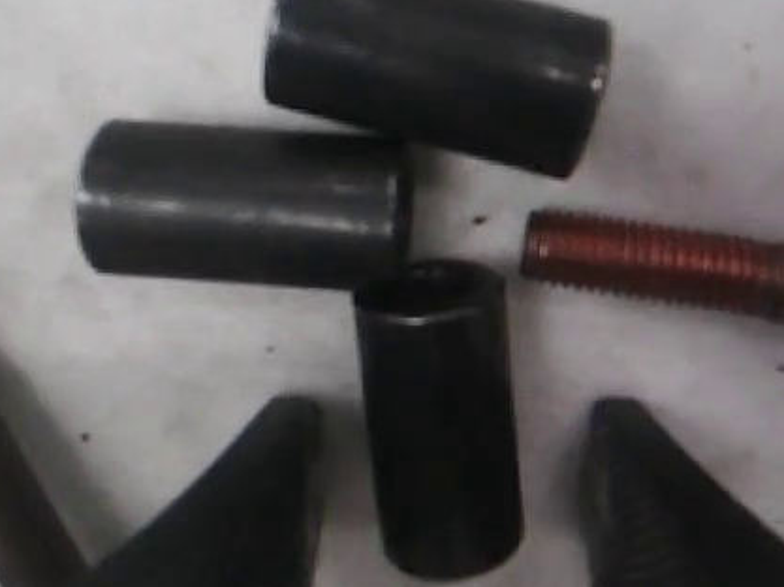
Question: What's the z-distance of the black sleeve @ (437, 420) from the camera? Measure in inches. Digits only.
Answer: 4.1

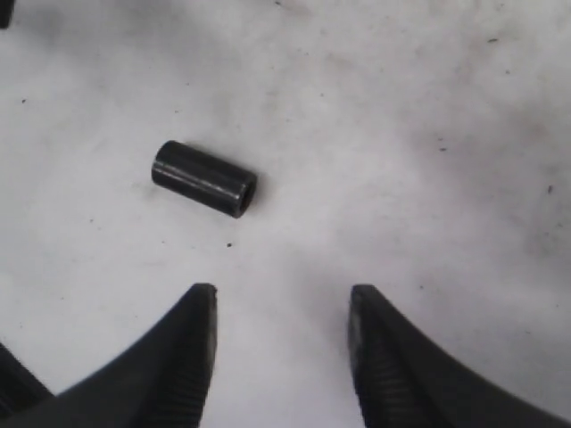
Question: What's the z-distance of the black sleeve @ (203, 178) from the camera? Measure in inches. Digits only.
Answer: 5.9

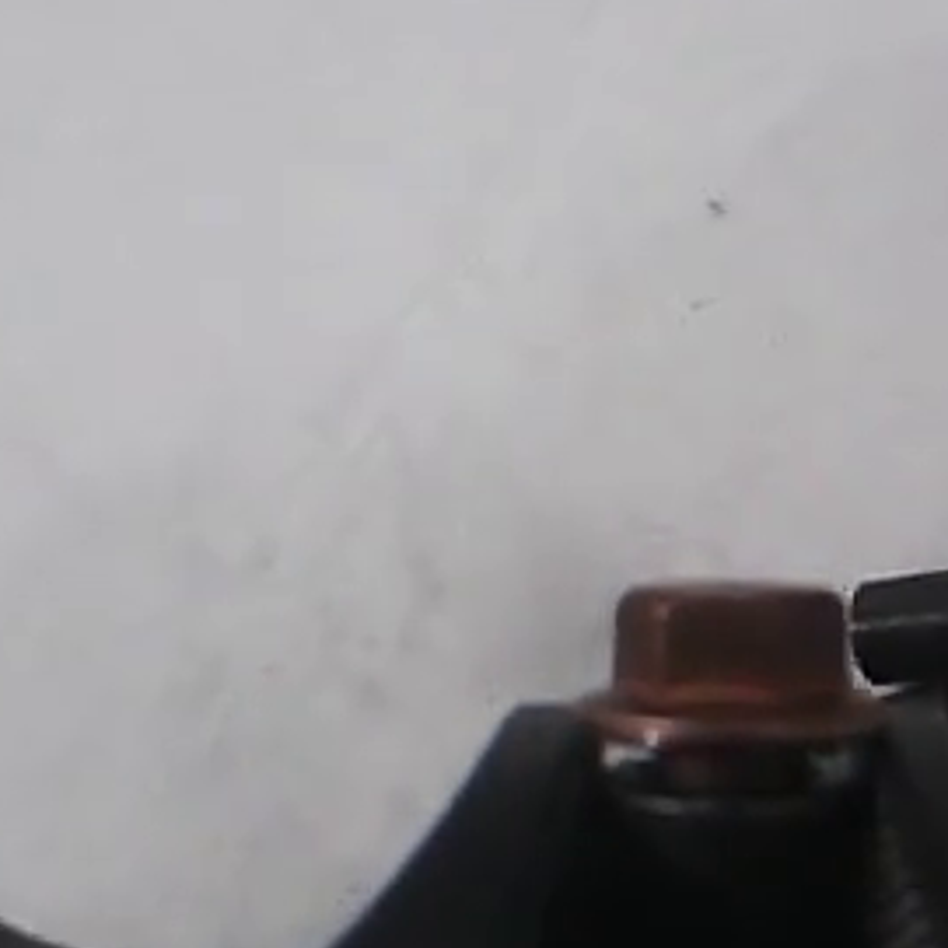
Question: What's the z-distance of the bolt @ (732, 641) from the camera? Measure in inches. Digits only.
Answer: 4.2

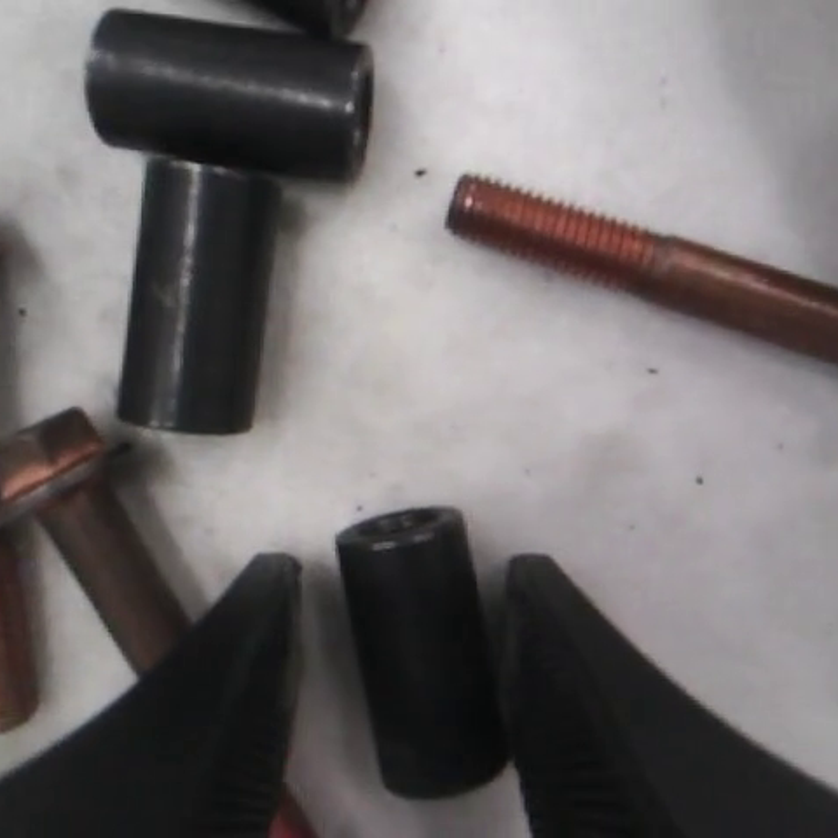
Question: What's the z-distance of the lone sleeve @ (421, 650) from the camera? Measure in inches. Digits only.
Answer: 4.3

